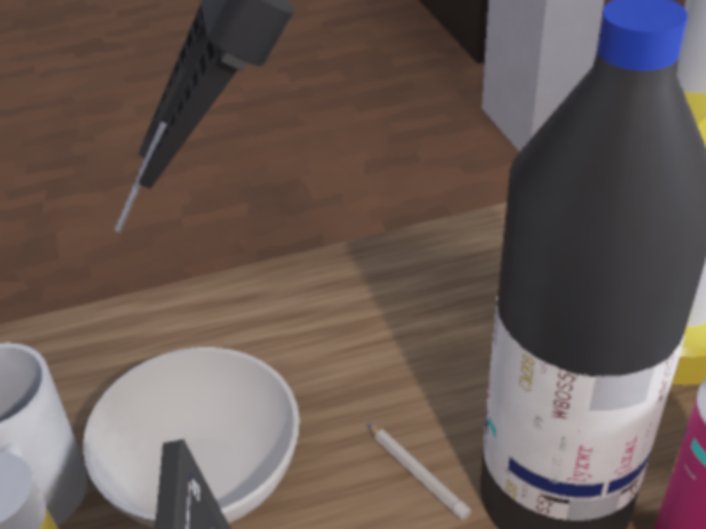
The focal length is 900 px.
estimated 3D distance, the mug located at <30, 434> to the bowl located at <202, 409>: 129 mm
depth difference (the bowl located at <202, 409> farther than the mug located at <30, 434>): 101 mm
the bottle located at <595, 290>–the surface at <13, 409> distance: 367 mm
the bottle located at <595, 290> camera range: 386 mm
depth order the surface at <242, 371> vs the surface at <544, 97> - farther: The surface at <544, 97>
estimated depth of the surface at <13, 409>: 555 mm
